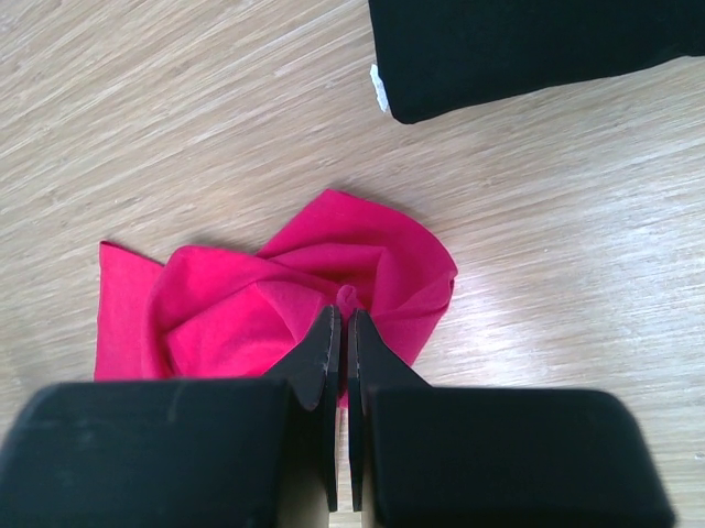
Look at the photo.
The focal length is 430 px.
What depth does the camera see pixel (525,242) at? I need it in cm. 26.0 cm
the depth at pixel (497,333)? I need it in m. 0.277 m
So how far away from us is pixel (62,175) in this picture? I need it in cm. 37.3 cm
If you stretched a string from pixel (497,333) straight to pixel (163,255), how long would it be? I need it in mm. 266 mm
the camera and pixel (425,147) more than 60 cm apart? No
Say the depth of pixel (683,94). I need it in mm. 220 mm
